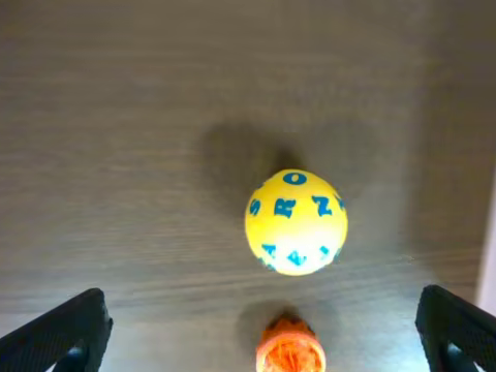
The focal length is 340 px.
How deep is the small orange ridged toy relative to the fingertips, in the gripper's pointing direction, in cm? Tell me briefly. 9.7 centimetres along the approach axis.
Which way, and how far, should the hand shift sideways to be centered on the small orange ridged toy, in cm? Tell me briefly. Close to 1.7 centimetres to the right.
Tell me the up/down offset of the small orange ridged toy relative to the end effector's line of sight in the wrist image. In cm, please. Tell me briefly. You need 14.4 centimetres down.
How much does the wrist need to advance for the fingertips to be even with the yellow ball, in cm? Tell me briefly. 9.2 centimetres from the fingertips.
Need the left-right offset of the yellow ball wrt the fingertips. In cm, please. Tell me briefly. That's 1.8 centimetres to the right.
